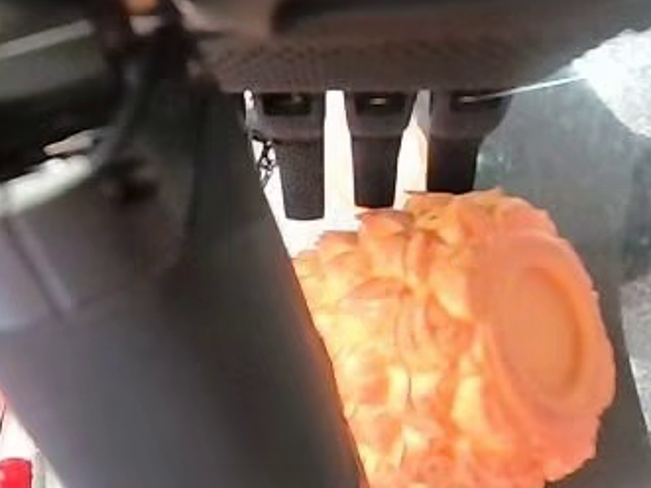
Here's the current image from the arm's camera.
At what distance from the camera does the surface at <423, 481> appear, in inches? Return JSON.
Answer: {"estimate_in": 4.8}
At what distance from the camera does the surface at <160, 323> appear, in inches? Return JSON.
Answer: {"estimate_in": 2.4}
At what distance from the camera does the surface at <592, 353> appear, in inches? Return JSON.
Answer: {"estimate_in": 5.5}
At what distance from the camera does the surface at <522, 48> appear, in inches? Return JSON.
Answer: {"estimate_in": 2.7}
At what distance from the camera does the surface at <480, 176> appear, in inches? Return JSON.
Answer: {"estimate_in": 10.1}
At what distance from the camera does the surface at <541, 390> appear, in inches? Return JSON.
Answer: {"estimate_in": 4.9}
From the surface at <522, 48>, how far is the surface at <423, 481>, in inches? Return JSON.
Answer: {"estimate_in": 3.4}
